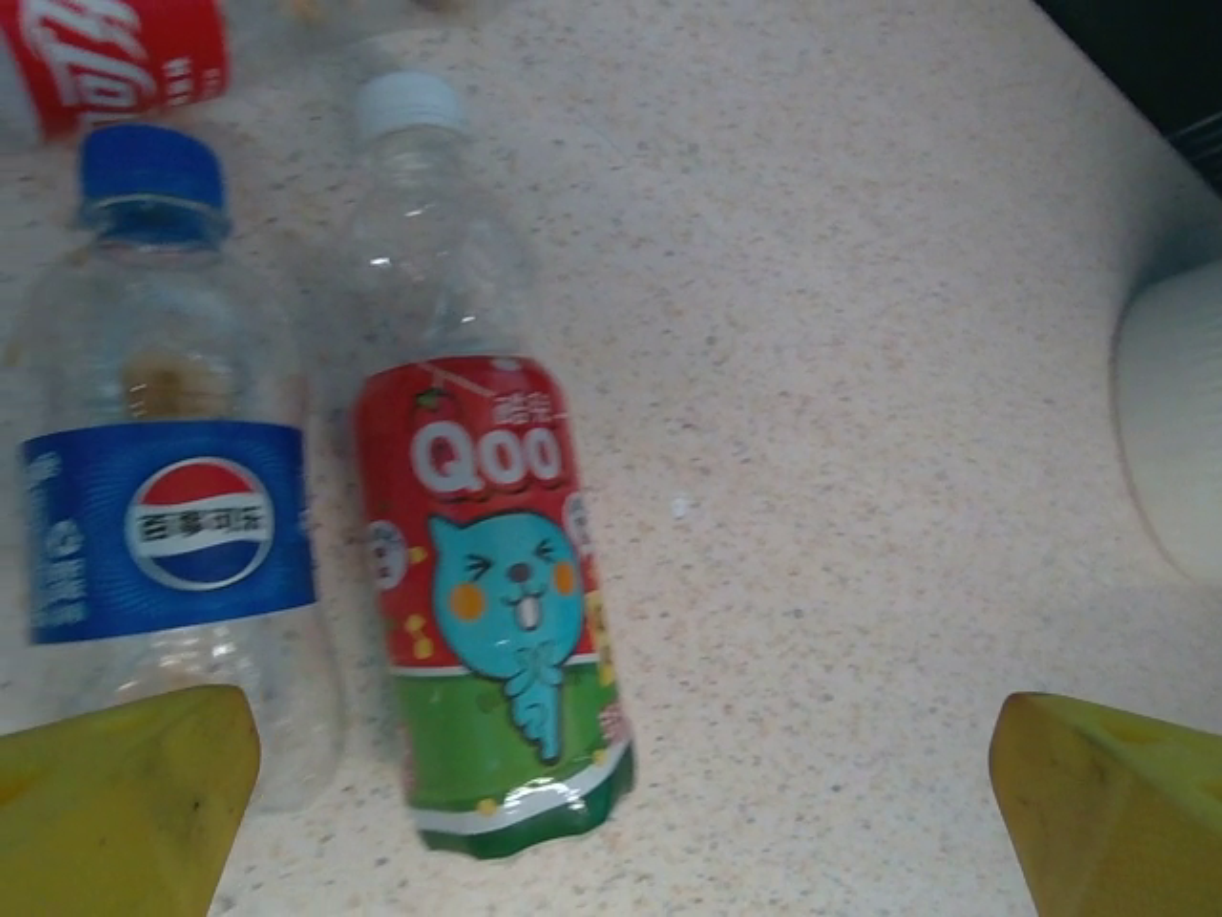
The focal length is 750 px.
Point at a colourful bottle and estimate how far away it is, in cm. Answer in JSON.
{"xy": [506, 688], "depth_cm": 17.7}
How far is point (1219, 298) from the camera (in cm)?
44.8
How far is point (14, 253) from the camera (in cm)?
18.7
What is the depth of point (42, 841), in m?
0.061
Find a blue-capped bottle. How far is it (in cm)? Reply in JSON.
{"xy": [163, 457], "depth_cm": 14.7}
